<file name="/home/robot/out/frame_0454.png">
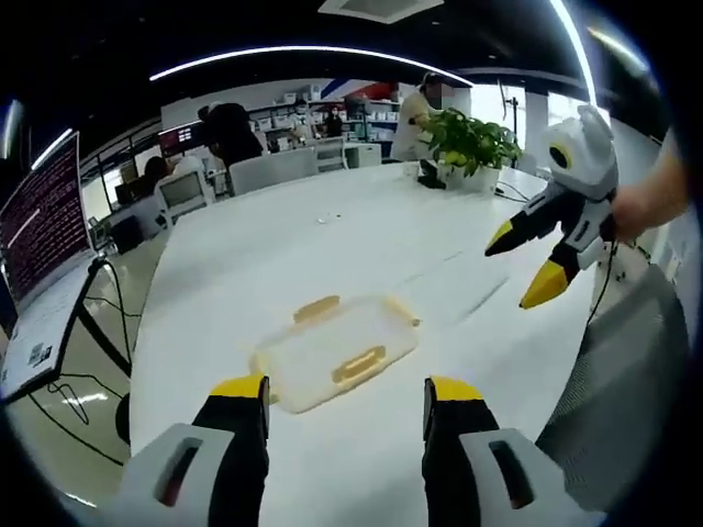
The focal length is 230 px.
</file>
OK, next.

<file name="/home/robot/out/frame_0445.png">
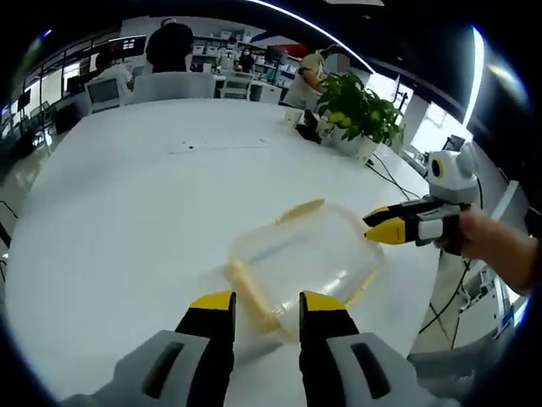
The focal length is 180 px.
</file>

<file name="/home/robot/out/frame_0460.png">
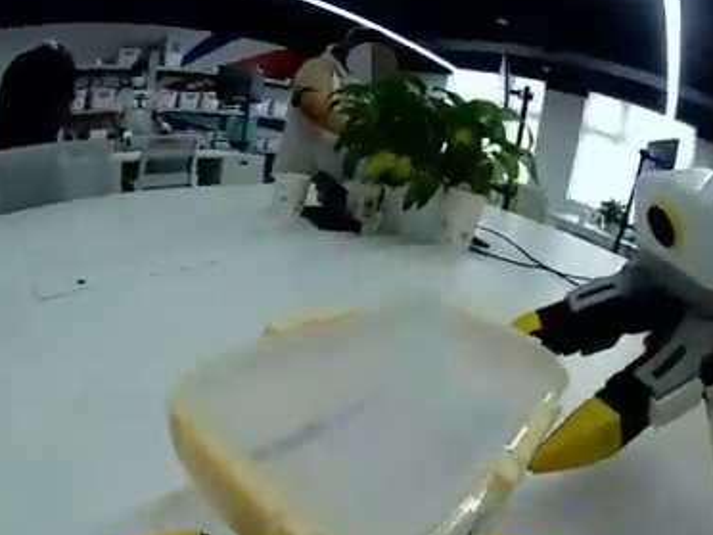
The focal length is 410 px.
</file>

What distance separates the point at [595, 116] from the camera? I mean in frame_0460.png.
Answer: From where the picture was taken, the point at [595, 116] is about 4847 millimeters away.
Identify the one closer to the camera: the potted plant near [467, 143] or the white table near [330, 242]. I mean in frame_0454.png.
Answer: The nearer to the camera, of the potted plant near [467, 143] and the white table near [330, 242], is the white table.
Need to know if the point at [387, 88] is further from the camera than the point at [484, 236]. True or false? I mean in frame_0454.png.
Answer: true
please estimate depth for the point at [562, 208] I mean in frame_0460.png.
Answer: Relative to the camera, the point at [562, 208] sits at a depth of 5194 millimeters.
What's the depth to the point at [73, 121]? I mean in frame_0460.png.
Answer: The z-distance from the camera to the point at [73, 121] is 3905 millimeters.
